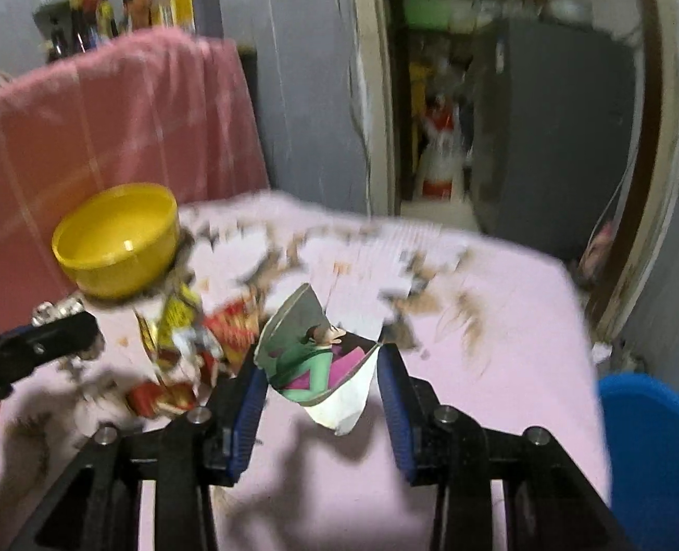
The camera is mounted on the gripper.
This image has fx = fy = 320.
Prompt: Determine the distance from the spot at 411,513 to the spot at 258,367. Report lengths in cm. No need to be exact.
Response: Straight line: 10 cm.

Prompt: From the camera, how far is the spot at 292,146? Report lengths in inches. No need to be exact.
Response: Somewhere near 25 in.

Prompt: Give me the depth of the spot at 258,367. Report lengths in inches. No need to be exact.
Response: 4 in from the camera.

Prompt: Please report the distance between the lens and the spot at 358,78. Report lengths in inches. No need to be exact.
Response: Roughly 20 in from the viewpoint.

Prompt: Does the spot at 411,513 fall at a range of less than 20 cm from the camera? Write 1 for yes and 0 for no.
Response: 1

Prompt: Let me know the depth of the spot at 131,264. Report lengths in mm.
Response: About 227 mm.

